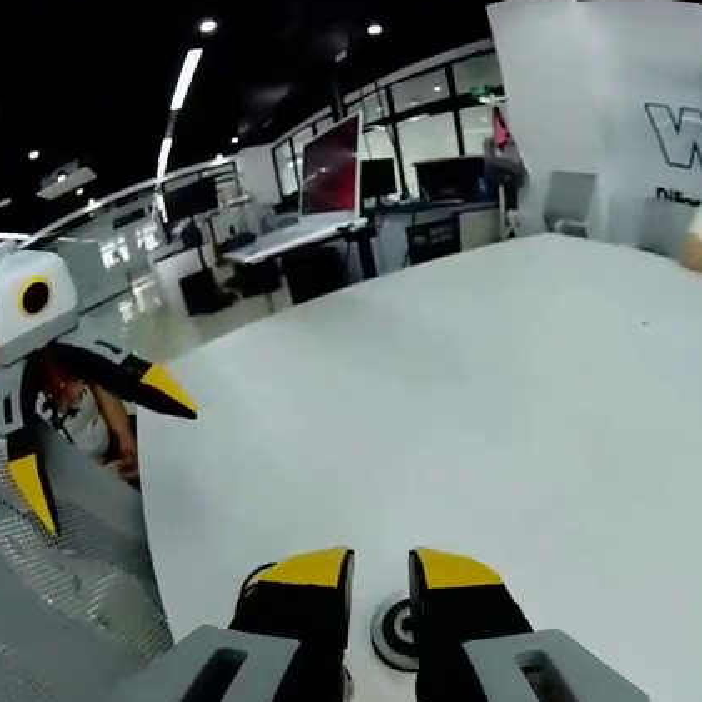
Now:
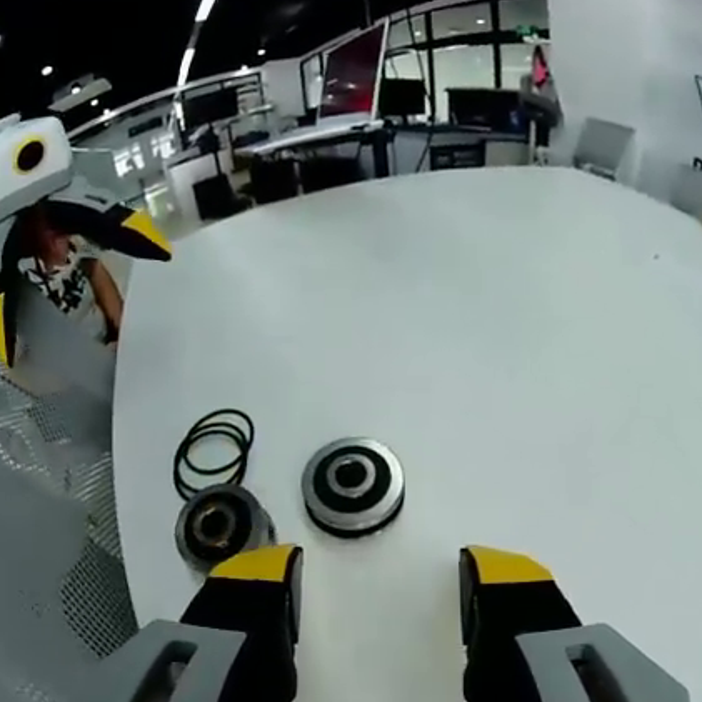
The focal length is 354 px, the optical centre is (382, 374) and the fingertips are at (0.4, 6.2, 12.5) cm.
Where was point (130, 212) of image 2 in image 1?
[145, 361]
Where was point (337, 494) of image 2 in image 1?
[398, 638]
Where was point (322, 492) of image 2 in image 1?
[389, 634]
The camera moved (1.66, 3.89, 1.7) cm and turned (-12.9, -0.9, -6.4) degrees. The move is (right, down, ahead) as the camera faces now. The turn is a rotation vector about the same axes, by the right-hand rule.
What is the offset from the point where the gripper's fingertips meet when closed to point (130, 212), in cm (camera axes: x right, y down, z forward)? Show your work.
In image 1: (145, 361)
Lens distortion: too large to triangulate
Depth by eye ≈ 18.5 cm
Right of the camera ≈ -17.9 cm
Down from the camera ≈ -11.6 cm
Offset = (right, down, depth) - fingertips = (-17.9, -11.6, 18.5) - (0.4, 6.2, 12.5) = (-18.3, -17.8, 6.0) cm
Would closing now pinch that exact spot? no
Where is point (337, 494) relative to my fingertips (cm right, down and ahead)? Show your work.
In image 1: (398, 638)
Lens distortion: noticeable, but triangulation still works here
Without the rotation = (398, 638) rotated by (12.9, 0.9, 6.4) degrees = (379, 531)
Disparity in x = 379 - 337 = 42 px
Pixels from centre = 379 - 382 = -3 px
Depth = (focal length × move right - pixels from centre × move ahead) / disparity = (354 × 1.66 - (-3) × 1.7) / 42 = (587.64 - (-5.1)) / 42 = 592.74 / 42 = 14.1 cm
Right of the camera ≈ -1.9 cm
Down from the camera ≈ 5.0 cm
Offset = (right, down, depth) - fingertips = (-1.9, 5.0, 14.1) - (0.4, 6.2, 12.5) = (-2.3, -1.2, 1.6) cm
Would closing now pinch that exact spot? no
